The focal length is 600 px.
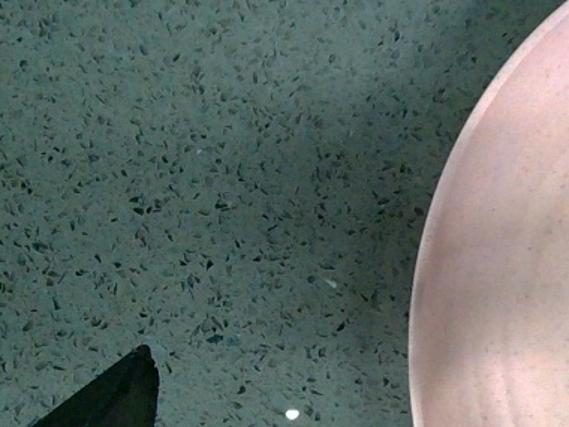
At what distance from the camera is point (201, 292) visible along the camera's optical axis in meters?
0.167

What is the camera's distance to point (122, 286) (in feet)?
0.552

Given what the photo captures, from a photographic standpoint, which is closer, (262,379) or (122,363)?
(122,363)

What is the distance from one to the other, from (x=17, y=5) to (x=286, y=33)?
7.8 centimetres

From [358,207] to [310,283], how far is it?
25 millimetres

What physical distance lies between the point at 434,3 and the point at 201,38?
69 millimetres

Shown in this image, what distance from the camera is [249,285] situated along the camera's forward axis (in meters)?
0.166

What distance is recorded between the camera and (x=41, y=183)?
17.4 cm

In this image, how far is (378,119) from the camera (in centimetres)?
17.1

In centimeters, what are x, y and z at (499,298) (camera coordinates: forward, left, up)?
(15.8, -5.9, -2.3)

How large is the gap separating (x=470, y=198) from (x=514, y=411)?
0.194 ft

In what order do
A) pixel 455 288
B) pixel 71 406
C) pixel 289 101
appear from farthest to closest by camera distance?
1. pixel 289 101
2. pixel 455 288
3. pixel 71 406

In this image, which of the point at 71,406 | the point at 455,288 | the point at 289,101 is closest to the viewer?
the point at 71,406

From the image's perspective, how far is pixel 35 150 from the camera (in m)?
0.176

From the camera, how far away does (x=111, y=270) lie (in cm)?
16.9

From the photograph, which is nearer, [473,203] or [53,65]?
[473,203]

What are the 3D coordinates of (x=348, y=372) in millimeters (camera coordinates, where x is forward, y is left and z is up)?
(161, -17, -43)

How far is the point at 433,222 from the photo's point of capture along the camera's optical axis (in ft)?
0.446

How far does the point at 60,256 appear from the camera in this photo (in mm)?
171

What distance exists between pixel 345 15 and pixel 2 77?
0.326 feet

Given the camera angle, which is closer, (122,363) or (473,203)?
(122,363)

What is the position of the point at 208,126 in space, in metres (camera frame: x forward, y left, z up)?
(0.174, 0.021, 0.024)

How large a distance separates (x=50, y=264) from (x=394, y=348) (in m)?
0.097
